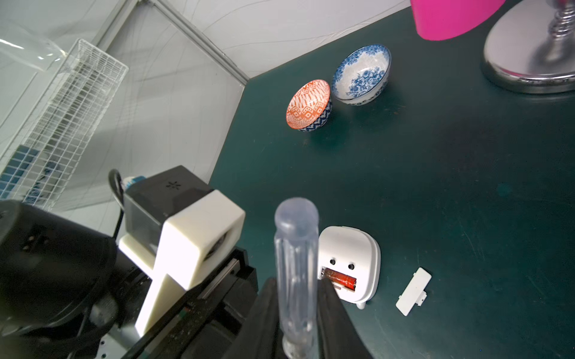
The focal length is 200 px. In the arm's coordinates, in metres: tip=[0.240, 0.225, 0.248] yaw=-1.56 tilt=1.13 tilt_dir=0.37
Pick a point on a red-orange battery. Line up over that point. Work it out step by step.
Red-orange battery: pixel (340, 278)
Where the gripper would land: (407, 303)
Offset right in the image ≈ -0.075 m
Offset up in the image ≈ 0.029 m
Image right, in the arm's axes = (cos(yaw), sin(yaw)) = (cos(-1.56), sin(-1.56)) = (0.011, -1.000)
Image up, in the arm's axes = (-sin(yaw), cos(yaw)) = (1.000, 0.011)
Move = offset right × image right + offset up × image up = -0.075 × (0.011, -1.000) + 0.029 × (1.000, 0.011) = (0.028, 0.075) m
New position = tip + move = (0.240, 0.225) + (0.028, 0.075) = (0.268, 0.300) m
Distance to move = √(0.028² + 0.075²) = 0.080 m
Already lined up (within 0.02 m)? 0.080 ≥ 0.02, so no
